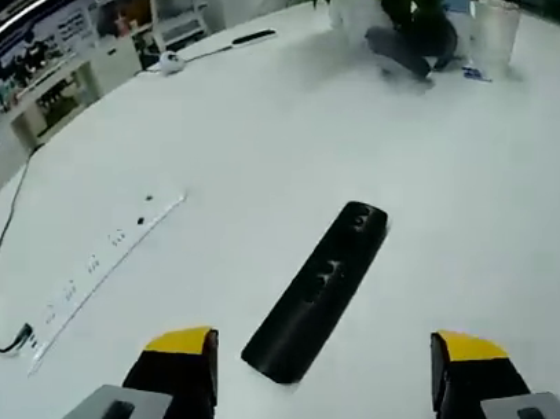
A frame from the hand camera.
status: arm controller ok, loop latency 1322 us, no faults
Question: Estimate depth: the white round table seen at (534,204).
Answer: Somewhere near 197 mm.

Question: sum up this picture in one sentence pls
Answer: A wrist camera looks across a white tabletop with a black remote-like device in front of an open gripper, a white power strip to the left, and a cluttered room behind.

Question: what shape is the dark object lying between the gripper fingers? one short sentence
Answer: It's a long, narrow bar with slightly rounded corners.

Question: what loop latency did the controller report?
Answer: 1322 us

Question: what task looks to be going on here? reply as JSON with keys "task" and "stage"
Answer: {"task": "probably picking up the black handheld device", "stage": "gripper open, nothing grasped yet"}

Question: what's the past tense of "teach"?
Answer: taught

Question: which one closer to camera, the point at (213,8) or the point at (368,98)?
Answer: That would be the point at (368,98).

